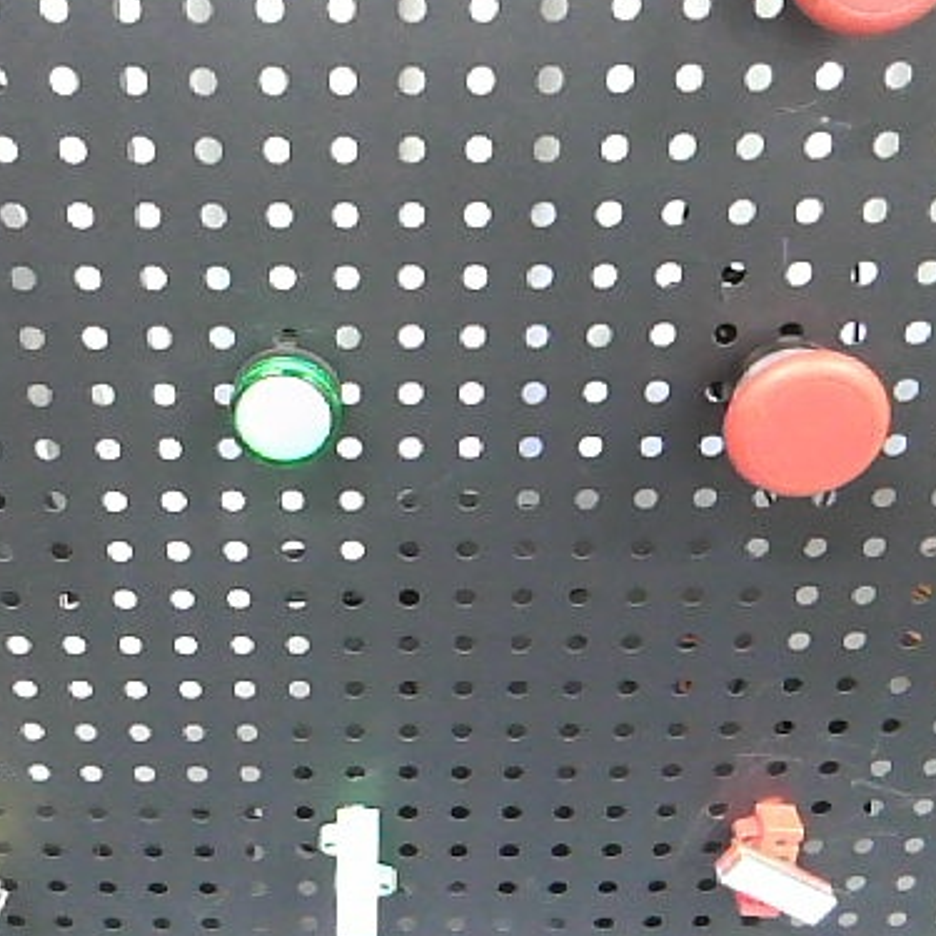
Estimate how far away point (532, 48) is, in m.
0.277
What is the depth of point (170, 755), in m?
0.367
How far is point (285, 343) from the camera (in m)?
0.309
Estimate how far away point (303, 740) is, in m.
0.365
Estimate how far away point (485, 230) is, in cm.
29.7
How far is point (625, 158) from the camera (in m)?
0.290
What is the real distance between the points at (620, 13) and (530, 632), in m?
0.166
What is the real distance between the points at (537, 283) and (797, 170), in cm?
6.6
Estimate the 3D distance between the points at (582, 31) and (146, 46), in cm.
9.8
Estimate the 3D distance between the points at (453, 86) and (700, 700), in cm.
19.1
